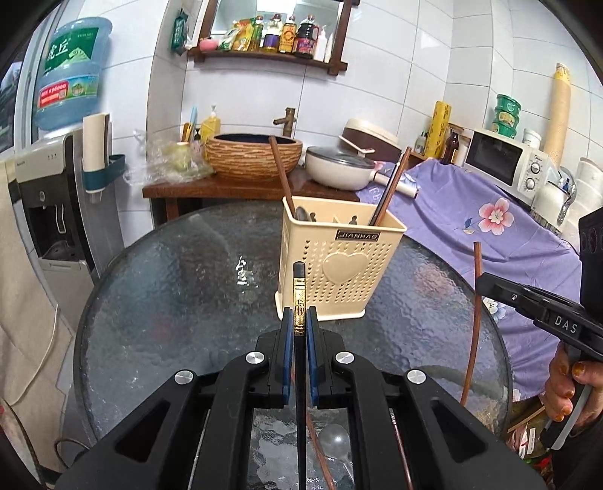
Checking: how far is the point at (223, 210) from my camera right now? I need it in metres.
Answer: 0.575 m
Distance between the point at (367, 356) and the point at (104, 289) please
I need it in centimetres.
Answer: 42.3 cm
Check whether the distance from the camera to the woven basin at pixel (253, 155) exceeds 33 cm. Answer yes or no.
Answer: Yes
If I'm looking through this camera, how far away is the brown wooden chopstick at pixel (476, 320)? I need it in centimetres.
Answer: 14.6 cm
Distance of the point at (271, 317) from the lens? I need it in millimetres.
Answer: 317 mm
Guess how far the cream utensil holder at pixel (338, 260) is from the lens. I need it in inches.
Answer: 10.2 in
